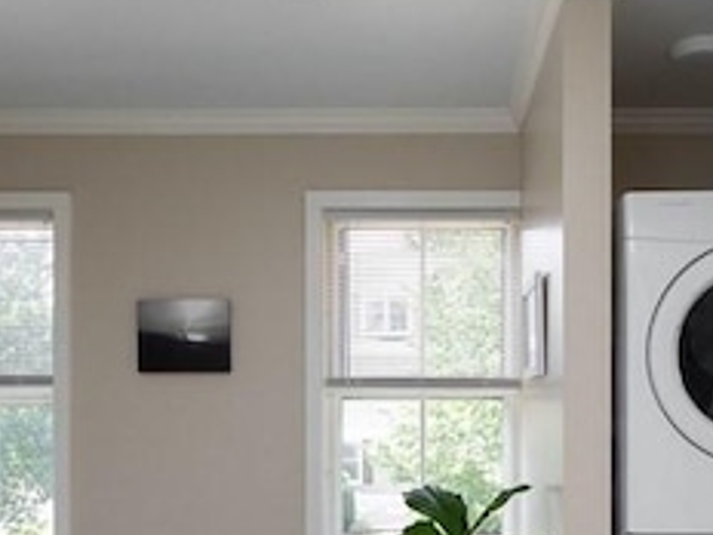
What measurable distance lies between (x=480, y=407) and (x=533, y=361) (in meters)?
0.61

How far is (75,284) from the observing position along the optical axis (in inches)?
139

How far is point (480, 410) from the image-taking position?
3398 millimetres

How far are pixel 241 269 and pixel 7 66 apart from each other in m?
1.08

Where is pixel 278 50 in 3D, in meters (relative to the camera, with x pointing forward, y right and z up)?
(3.00, -0.25, 0.69)

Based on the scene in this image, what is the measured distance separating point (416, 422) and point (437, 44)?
4.74ft

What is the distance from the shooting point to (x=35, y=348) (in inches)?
139

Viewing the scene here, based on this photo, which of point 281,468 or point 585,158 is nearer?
point 585,158

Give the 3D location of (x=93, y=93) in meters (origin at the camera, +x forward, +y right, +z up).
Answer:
(3.42, -1.00, 0.63)

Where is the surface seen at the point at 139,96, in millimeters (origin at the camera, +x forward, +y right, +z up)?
(3443, -827, 623)

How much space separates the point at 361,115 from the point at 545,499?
175cm

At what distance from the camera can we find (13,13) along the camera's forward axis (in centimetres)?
280

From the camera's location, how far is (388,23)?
9.15 feet

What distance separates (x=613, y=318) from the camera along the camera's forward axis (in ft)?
7.60

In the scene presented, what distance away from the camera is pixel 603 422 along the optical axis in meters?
2.17

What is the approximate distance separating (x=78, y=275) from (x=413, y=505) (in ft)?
5.65

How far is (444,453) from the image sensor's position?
3382 mm

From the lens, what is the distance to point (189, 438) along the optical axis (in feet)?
11.1

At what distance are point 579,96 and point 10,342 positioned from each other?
8.16 feet
